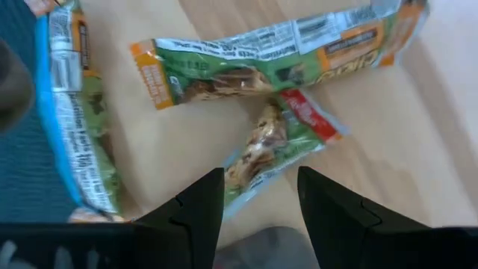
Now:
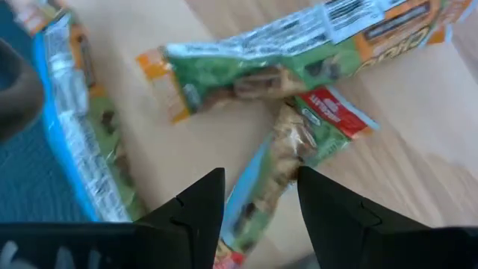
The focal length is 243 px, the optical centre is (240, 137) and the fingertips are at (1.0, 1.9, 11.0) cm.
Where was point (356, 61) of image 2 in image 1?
[318, 71]
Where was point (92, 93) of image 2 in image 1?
[86, 75]
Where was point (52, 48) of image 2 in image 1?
[53, 30]
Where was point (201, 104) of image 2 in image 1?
[183, 95]
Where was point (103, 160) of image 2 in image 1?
[88, 137]
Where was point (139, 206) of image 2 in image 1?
[116, 183]
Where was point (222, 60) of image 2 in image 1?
[204, 58]
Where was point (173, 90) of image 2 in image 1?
[160, 79]
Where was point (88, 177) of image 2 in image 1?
[72, 150]
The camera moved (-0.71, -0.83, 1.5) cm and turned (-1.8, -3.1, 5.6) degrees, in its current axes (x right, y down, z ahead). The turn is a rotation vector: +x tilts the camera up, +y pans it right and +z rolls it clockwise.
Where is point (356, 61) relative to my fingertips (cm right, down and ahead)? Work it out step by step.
In image 1: (318, 71)
Lens distortion: small
With the camera's turn undone = (318, 71) rotated by (1.8, 3.1, -5.6) degrees = (326, 53)
Shift in x = 326 - 356 = -30 px
Pixels from centre = 326 - 240 = 86 px
Depth = (focal length * move right - pixels from centre * move ahead) / shift = (243 * (-0.71) - 86 * 1.5) / (-30) = (-172.53 - 129) / (-30) = -301.53 / (-30) = 10.1 cm
Right of the camera = (x - centre x) * depth / focal length = (356 - 240) * 10.1 / 243 = 4.8 cm
Down from the camera = (y - centre y) * depth / focal length = (61 - 137) * 10.1 / 243 = -3.2 cm
From the fingertips = (right, down, depth) - fingertips = (4.8, -3.2, 10.1) - (1.0, 1.9, 11.0) = (3.8, -5.1, -0.9) cm
Would the fingertips close on that exact spot? no
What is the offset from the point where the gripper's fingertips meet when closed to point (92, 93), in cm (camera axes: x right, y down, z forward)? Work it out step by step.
In image 1: (86, 75)
Lens distortion: small
With the camera's turn undone = (86, 75) rotated by (1.8, 3.1, -5.6) degrees = (97, 83)
Shift in y = 83 - 93 = -10 px
Pixels from centre = 83 - 137 = -54 px
Depth = (focal length * move down - pixels from centre * move ahead) / shift = (243 * (-0.83) - (-54) * 1.5) / (-10) = (-201.69 - (-81)) / (-10) = -120.69 / (-10) = 12.1 cm
Right of the camera = (x - centre x) * depth / focal length = (92 - 240) * 12.1 / 243 = -7.4 cm
Down from the camera = (y - centre y) * depth / focal length = (93 - 137) * 12.1 / 243 = -2.2 cm
From the fingertips = (right, down, depth) - fingertips = (-7.4, -2.2, 12.1) - (1.0, 1.9, 11.0) = (-8.4, -4.1, 1.1) cm
Would the fingertips close on that exact spot? no
